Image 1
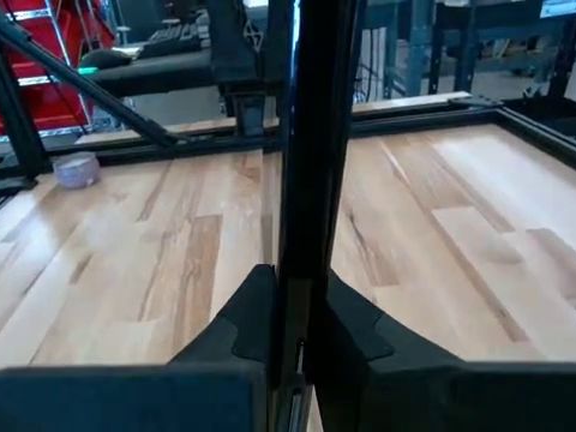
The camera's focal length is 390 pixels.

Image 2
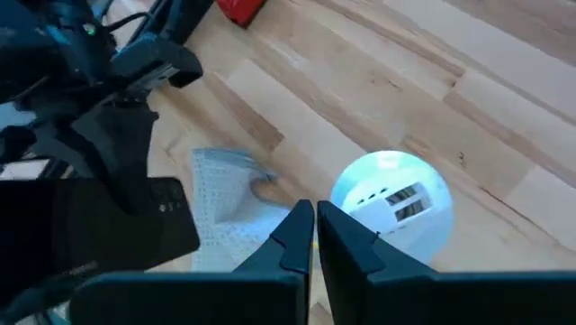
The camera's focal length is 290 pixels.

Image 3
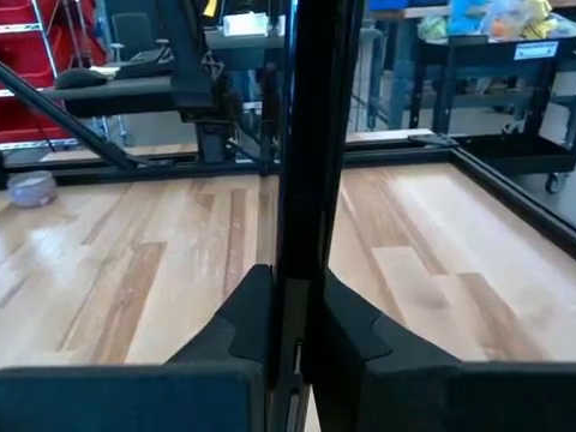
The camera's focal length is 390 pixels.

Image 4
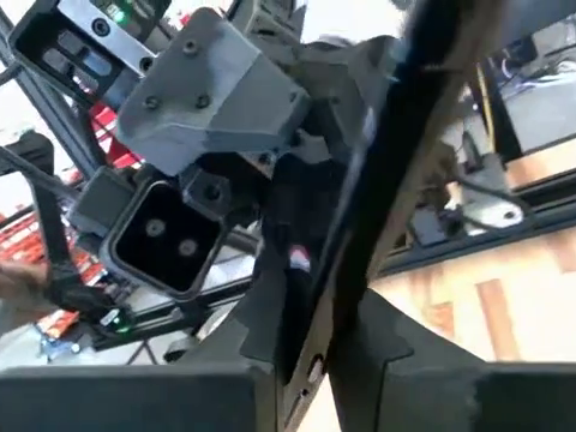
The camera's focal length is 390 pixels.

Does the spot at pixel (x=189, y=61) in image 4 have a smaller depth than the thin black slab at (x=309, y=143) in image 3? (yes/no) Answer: No
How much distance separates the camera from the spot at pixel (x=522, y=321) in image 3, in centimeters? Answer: 32.1
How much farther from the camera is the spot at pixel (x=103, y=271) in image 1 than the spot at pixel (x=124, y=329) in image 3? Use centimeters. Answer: 5.2
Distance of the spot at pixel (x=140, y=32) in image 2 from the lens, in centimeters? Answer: 44.7
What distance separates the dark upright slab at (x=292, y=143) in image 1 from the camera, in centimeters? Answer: 6.4
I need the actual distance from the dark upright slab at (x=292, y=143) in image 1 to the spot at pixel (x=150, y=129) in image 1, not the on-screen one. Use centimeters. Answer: 57.6
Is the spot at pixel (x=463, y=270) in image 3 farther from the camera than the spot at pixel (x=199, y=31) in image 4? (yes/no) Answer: Yes
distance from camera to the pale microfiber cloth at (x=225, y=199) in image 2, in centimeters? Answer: 30.1
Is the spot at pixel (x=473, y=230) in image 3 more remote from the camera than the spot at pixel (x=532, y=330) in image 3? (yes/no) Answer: Yes
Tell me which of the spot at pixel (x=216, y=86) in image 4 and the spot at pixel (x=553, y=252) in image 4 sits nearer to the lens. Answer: spot at pixel (x=216, y=86) in image 4
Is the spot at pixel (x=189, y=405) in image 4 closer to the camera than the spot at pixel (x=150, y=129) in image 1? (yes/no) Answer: Yes
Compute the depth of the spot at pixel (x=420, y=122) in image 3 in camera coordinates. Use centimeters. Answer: 247.5
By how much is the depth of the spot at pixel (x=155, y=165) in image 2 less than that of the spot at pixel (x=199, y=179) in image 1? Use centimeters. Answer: 10.1
